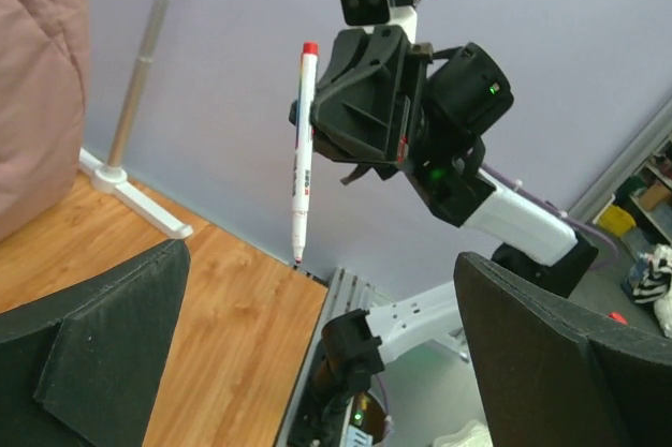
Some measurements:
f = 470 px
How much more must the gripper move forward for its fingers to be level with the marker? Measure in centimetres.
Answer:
15.8 centimetres
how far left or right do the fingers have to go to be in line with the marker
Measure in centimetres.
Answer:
0.8 centimetres left
